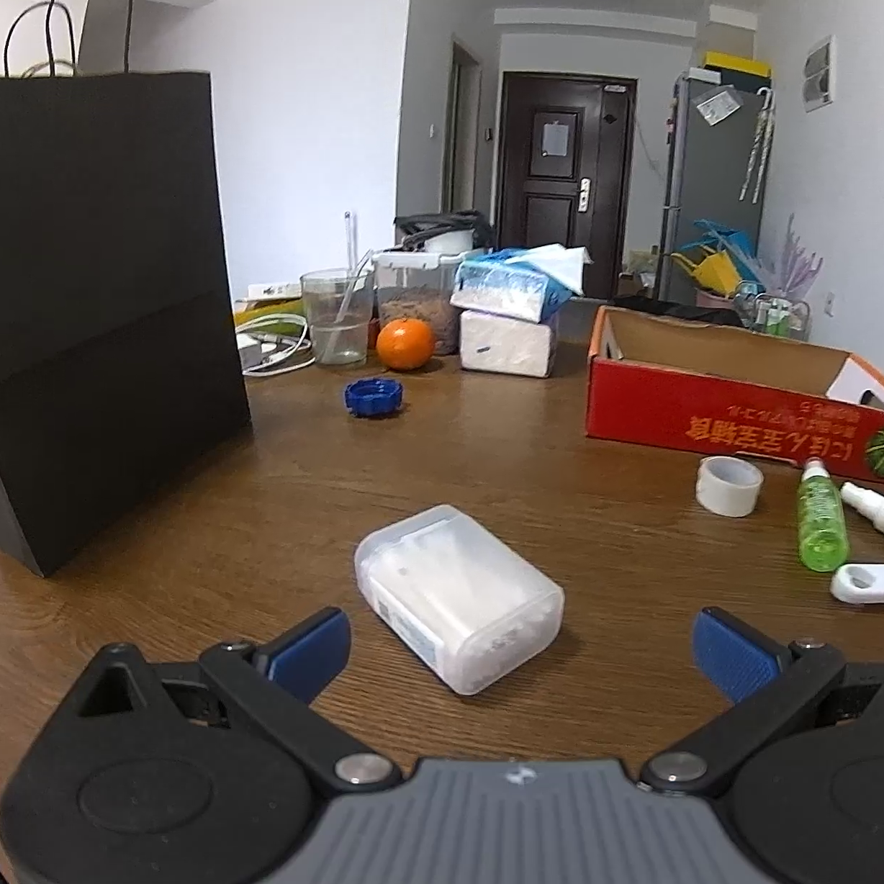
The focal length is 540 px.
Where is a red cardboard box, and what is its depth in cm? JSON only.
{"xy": [671, 384], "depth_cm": 41.9}
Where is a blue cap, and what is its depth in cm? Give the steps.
Location: (380, 394)
Edges: (344, 397), (402, 397)
Size in the image = 402 - 344 = 58 px
True size ≈ 5.3 cm
Distance = focal length × true size / size in the image = 540 × 5.3 / 58 = 49.3 cm
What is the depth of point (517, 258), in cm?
55.4
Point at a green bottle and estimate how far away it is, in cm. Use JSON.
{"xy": [823, 547], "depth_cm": 30.2}
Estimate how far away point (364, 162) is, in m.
2.398
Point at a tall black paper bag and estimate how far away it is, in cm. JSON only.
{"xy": [96, 371], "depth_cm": 27.4}
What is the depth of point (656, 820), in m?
0.050
